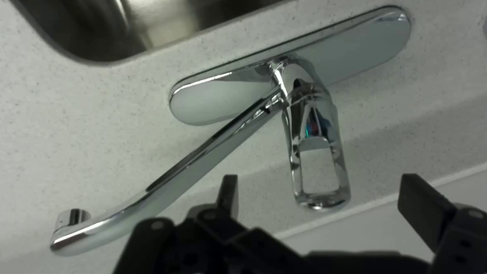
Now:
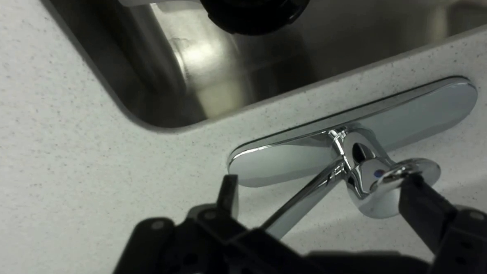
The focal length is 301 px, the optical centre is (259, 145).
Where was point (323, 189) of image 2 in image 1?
[260, 121]
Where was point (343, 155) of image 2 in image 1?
[280, 84]
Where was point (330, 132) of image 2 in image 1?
[269, 63]
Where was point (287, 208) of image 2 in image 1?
[221, 134]
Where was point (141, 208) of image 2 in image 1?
[84, 151]
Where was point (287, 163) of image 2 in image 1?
[229, 98]
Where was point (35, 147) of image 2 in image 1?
out of view
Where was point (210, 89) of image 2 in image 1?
[153, 29]
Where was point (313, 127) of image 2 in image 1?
[252, 59]
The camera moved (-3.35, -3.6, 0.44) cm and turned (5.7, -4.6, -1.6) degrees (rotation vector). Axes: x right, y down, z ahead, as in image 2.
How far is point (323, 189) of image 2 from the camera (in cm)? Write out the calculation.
Same point in image 1: (260, 121)
Lens distortion: small
Corrected for the turn = (260, 121) rotated by (-5.7, 4.6, 1.6) degrees = (284, 151)
Parallax in x = 284 - 323 = -39 px
Pixels from centre = 284 - 259 = 25 px
Depth = (focal length * move right - pixels from centre * move ahead) / parallax = (301 * (-3.35) - 25 * 0.44) / (-39) = (-1008.35 - 11) / (-39) = -1019.35 / (-39) = 26.1 cm
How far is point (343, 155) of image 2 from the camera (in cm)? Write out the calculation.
Same point in image 1: (280, 84)
Lens distortion: small
Corrected for the turn = (280, 84) rotated by (-5.7, 4.6, 1.6) degrees = (305, 115)
Parallax in y = 115 - 155 = -40 px
Pixels from centre = 115 - 145 = -30 px
Depth = (focal length * move down - pixels from centre * move ahead) / parallax = (301 * (-3.6) - (-30) * 0.44) / (-40) = (-1083.6 - (-13.2)) / (-40) = -1070.4 / (-40) = 26.8 cm
